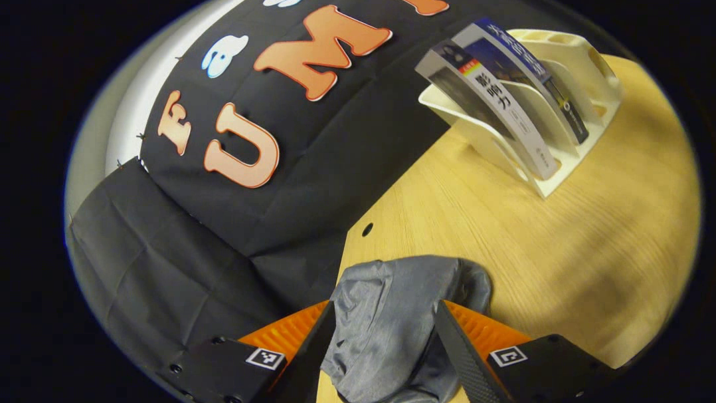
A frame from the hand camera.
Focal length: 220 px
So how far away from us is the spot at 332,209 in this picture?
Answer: Roughly 858mm
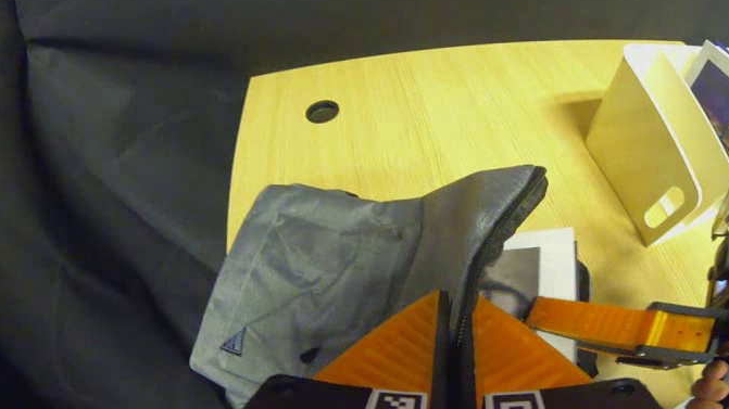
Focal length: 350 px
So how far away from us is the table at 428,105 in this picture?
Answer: Roughly 559mm
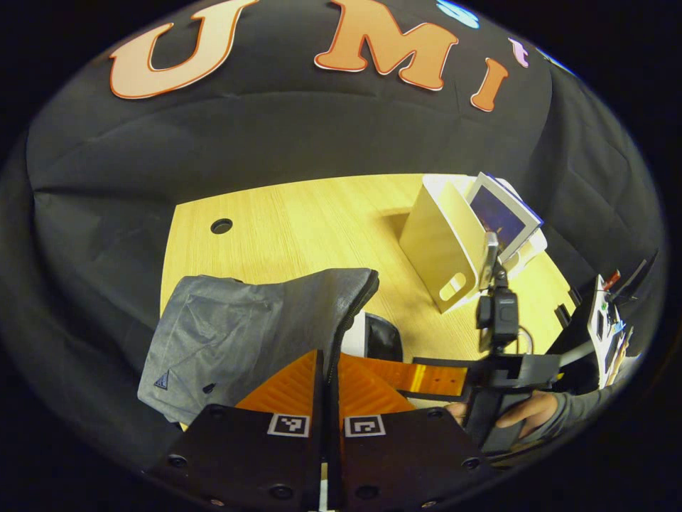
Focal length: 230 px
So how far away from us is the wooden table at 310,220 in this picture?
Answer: Roughly 570mm
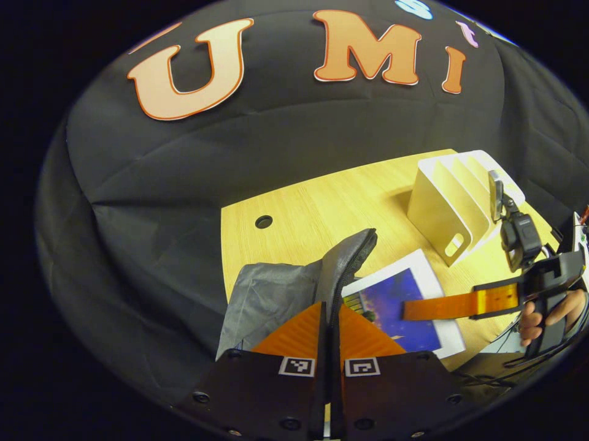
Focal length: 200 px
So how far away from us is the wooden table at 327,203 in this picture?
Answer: Roughly 630mm
